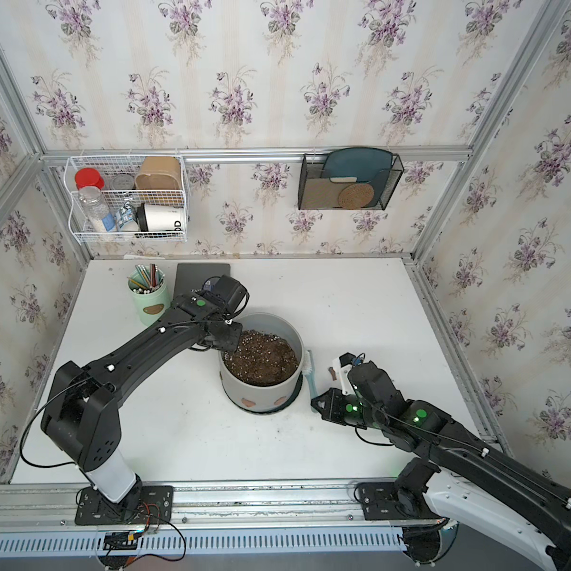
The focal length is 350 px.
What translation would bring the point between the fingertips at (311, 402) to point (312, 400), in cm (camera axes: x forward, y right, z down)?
-0.6, 0.0, -0.5
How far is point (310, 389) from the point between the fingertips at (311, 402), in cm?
3.4
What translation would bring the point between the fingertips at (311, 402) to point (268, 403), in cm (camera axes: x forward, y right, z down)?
1.2, -9.9, 0.6
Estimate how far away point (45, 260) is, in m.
1.03
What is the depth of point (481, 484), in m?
0.50
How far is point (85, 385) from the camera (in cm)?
47.4
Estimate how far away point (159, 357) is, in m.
0.63
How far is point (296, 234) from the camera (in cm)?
121.5
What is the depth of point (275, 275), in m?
1.18
